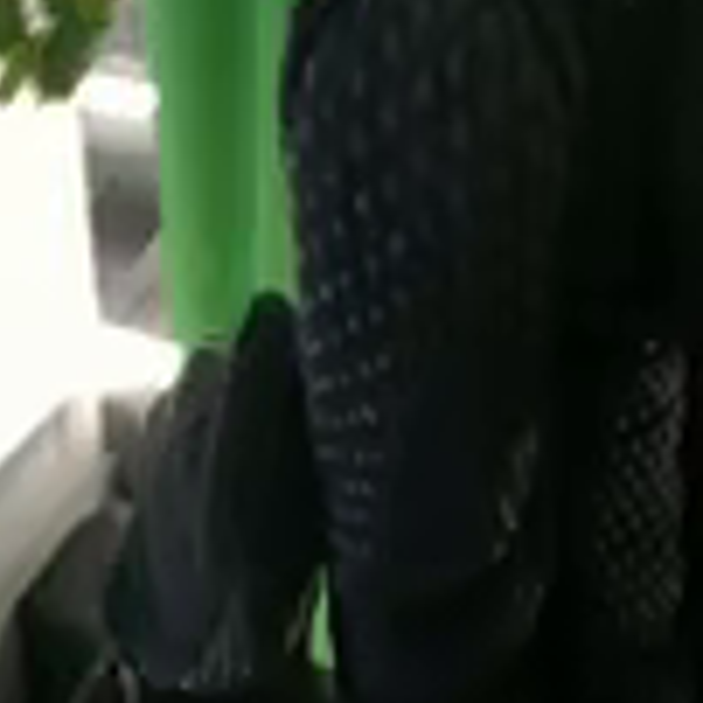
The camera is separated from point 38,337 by 3.38 meters.
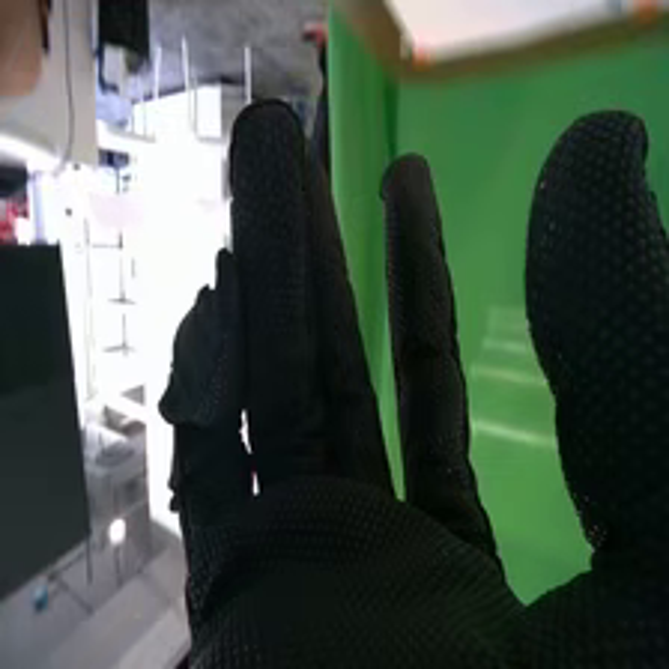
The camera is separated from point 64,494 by 0.70 meters.
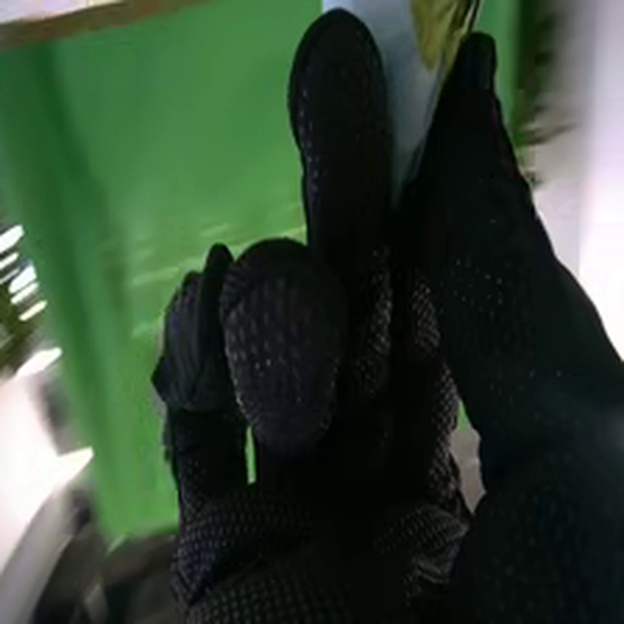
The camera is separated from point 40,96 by 1.05 meters.
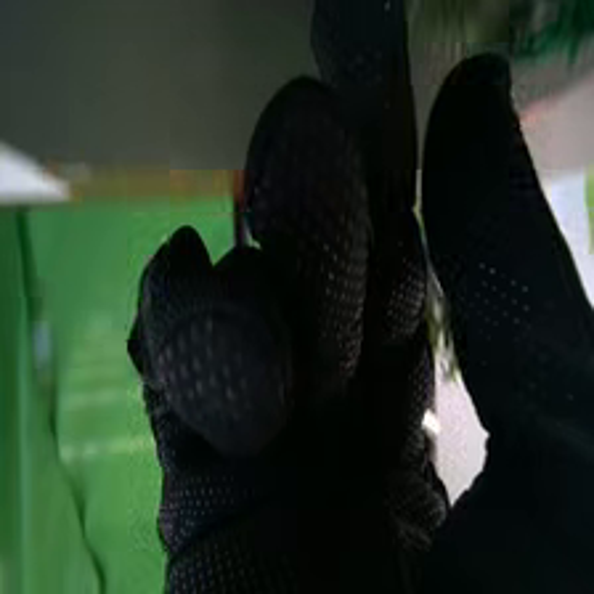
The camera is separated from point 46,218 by 1.16 meters.
